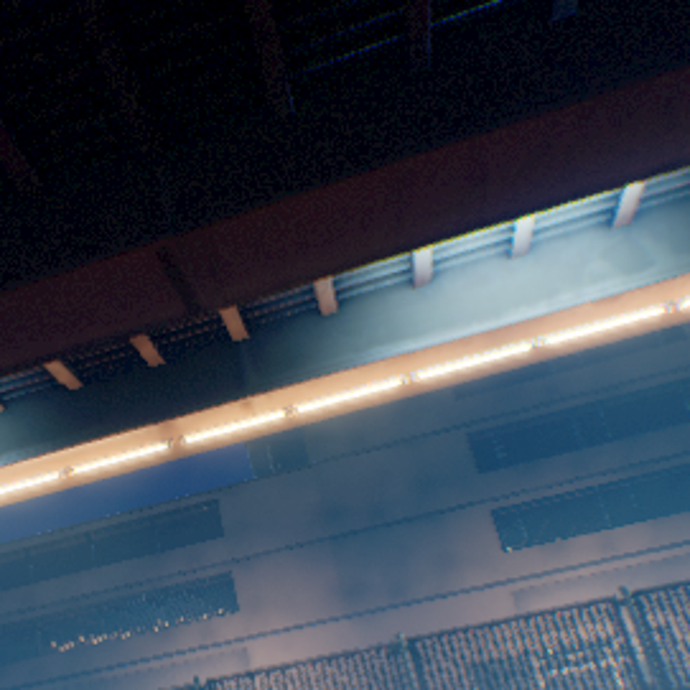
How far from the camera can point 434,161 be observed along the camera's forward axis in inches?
437

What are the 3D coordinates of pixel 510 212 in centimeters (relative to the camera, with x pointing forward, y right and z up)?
(1262, 216, 170)

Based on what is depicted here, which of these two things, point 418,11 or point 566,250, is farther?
point 566,250

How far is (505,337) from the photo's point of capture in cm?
1627

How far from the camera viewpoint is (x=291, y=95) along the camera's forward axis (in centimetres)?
1154

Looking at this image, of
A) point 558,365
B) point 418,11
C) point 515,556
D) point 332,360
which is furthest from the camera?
point 558,365

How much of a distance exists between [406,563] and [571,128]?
21.2 metres

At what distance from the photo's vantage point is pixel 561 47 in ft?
37.3

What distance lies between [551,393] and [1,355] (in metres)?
23.8

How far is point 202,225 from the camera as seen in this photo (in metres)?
10.9

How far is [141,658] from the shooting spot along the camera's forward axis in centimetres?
2881

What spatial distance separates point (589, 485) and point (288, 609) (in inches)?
451

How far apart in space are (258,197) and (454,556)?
21.6 meters

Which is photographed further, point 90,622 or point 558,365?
point 558,365

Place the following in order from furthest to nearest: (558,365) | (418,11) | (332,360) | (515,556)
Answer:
1. (558,365)
2. (515,556)
3. (332,360)
4. (418,11)

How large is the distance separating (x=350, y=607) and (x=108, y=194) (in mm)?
21622

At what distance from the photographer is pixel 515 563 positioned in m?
29.4

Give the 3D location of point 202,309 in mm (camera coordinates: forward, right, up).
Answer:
(12505, -2216, 489)

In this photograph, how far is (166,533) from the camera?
105 feet

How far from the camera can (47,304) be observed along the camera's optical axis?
11240mm

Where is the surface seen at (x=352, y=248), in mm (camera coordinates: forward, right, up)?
(12247, 4, 1268)

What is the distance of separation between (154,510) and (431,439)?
1111 cm
